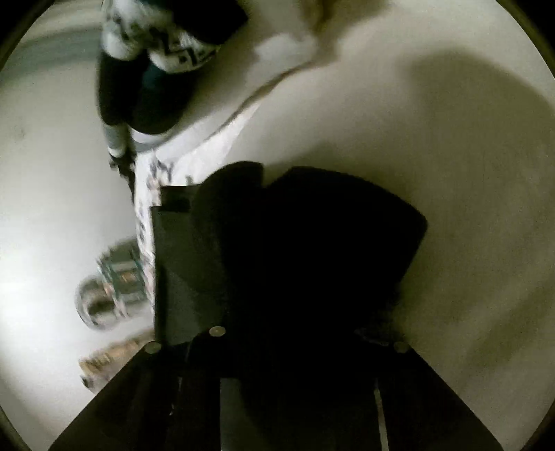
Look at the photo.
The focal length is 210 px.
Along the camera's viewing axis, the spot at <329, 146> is 89 mm out.
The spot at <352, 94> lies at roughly 76 mm from the camera.
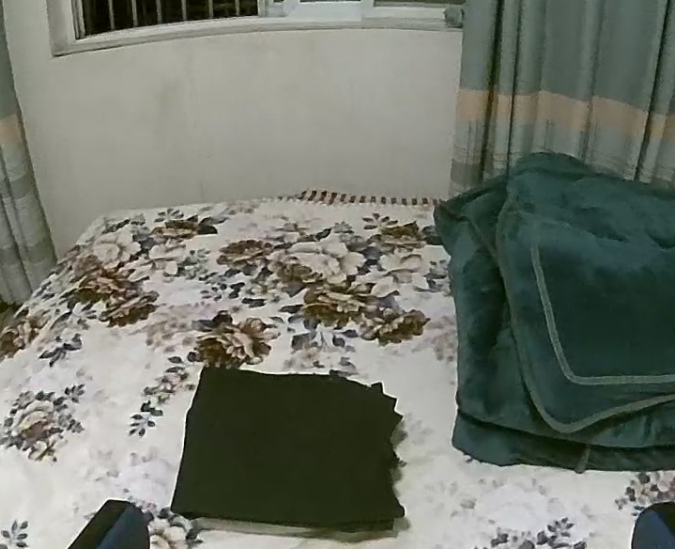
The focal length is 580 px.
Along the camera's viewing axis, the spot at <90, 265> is 1451 mm out.
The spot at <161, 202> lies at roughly 1988 mm from the camera.
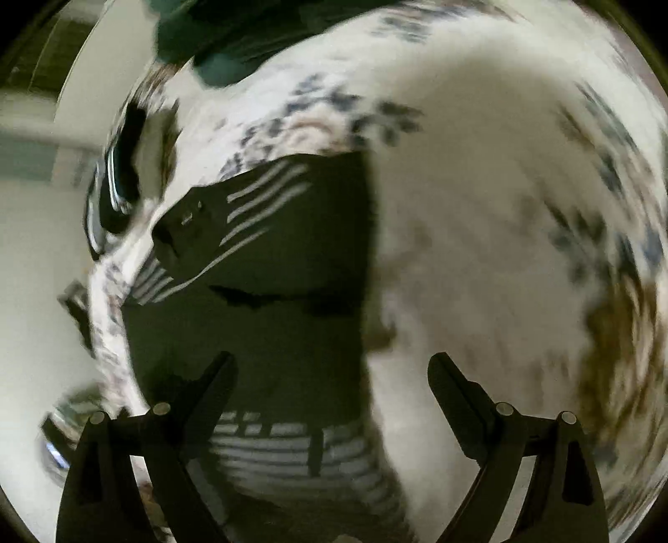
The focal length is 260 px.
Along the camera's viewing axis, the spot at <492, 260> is 145 mm out.
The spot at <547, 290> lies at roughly 126 mm from the camera.
